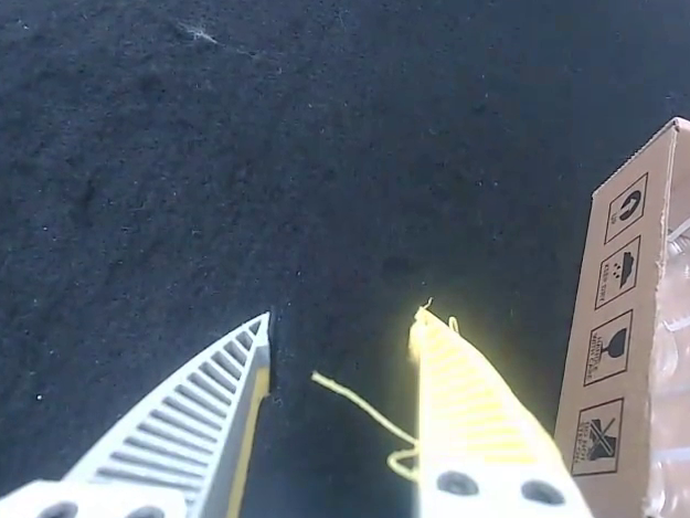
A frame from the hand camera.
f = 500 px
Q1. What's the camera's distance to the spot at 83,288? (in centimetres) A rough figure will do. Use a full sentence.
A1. From the viewpoint of this photo, the spot at 83,288 is 18 centimetres away.

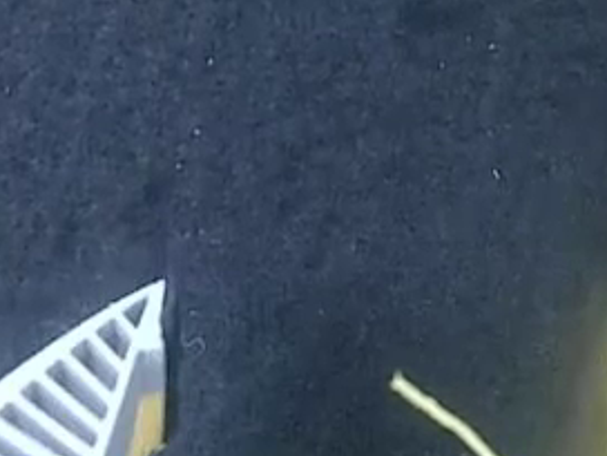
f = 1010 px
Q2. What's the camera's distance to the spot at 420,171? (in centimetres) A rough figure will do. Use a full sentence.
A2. From the viewpoint of this photo, the spot at 420,171 is 18 centimetres away.

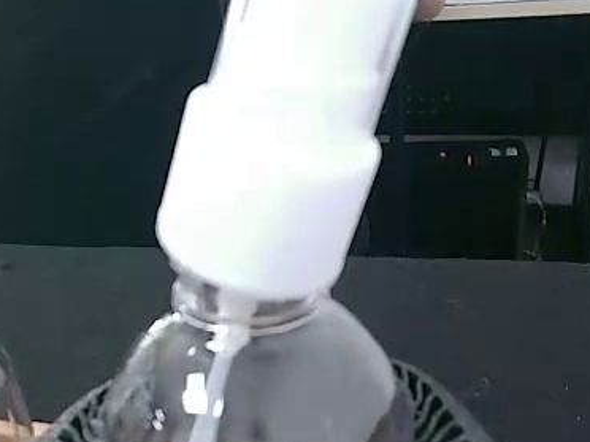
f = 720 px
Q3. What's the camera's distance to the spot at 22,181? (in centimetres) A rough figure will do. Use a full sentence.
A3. From the viewpoint of this photo, the spot at 22,181 is 59 centimetres away.

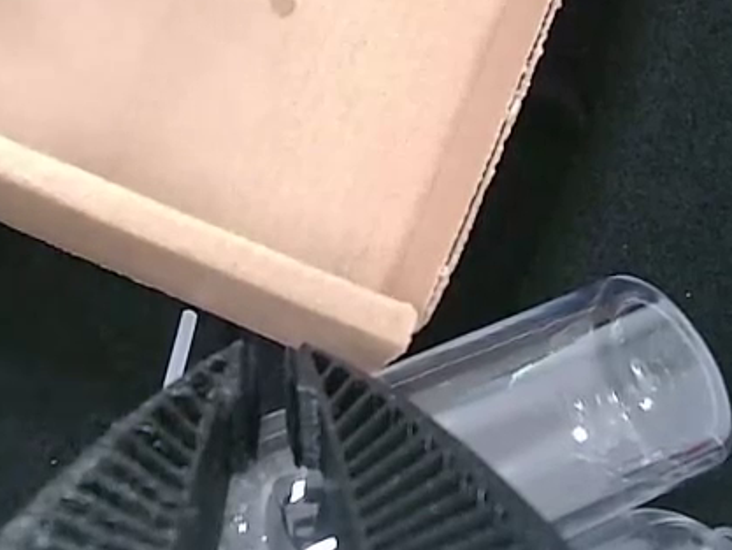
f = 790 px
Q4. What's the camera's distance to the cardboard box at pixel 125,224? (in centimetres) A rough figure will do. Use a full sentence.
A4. From the viewpoint of this photo, the cardboard box at pixel 125,224 is 12 centimetres away.

